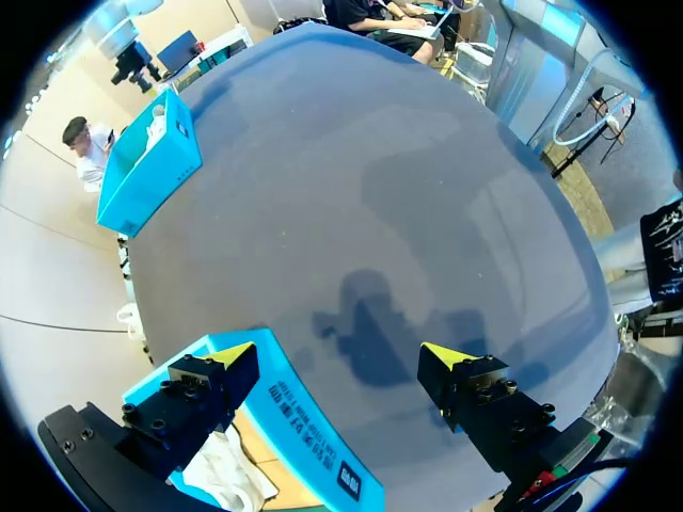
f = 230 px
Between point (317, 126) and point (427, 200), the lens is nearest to point (427, 200).
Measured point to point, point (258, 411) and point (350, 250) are 9.7 inches apart.
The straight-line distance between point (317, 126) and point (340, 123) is 1.9 inches.
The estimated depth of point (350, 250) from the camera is 13.2 inches.
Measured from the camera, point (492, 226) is 12.1 inches away.
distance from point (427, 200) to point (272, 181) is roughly 10.7 inches
